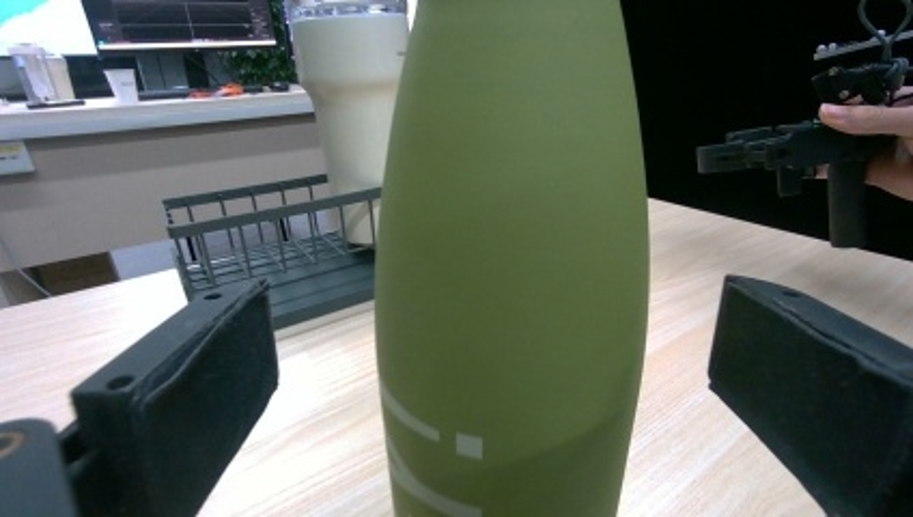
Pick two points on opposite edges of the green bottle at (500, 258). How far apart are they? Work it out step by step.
True size ~ 5.7 cm
Opposite edges: (377, 258), (647, 258)
Size in the image = 647 - 377 = 270 px
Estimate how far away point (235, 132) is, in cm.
151.8
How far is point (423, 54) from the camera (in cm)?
8.7
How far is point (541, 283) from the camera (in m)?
0.085
